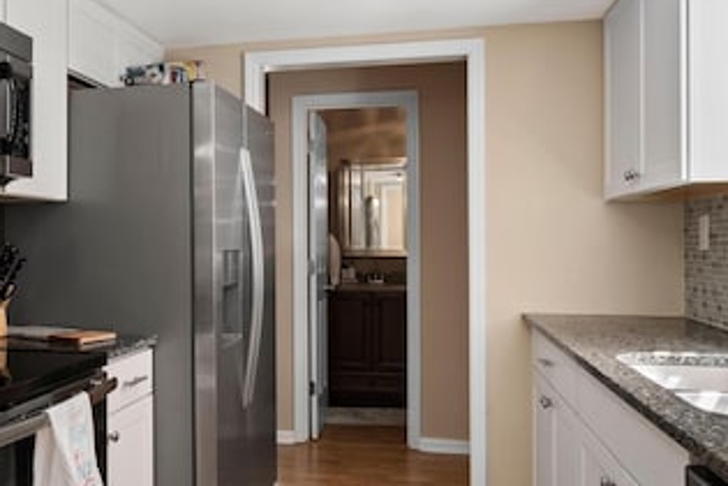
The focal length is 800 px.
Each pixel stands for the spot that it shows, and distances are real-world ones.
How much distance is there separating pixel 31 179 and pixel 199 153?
22.4 inches

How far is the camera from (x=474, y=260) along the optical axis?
371 centimetres

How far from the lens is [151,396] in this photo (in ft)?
8.89

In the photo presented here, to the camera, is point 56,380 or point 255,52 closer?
point 56,380

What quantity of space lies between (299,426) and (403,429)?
0.81 metres

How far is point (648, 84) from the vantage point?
3.06 metres

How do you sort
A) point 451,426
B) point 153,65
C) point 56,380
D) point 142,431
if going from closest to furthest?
point 56,380 → point 142,431 → point 153,65 → point 451,426

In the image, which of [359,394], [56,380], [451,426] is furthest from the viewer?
[359,394]

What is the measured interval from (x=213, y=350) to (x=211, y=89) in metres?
0.91

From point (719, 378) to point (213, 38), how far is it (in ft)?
8.43

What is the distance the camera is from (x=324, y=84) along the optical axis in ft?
16.4

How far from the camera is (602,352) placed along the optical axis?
97.8 inches

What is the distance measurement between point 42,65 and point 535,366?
2.34m

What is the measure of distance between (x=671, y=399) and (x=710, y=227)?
5.87 ft

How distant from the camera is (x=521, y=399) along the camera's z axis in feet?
12.2

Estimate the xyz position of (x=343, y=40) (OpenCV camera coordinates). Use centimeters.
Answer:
(-11, -95, 383)

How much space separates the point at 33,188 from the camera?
252 cm

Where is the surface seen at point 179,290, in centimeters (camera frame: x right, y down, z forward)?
(-64, 16, 272)

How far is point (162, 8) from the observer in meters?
3.27

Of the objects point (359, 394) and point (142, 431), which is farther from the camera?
point (359, 394)

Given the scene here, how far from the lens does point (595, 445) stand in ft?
7.56

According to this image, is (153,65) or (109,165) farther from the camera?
(153,65)

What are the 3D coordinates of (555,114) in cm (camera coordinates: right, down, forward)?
(83, -56, 371)
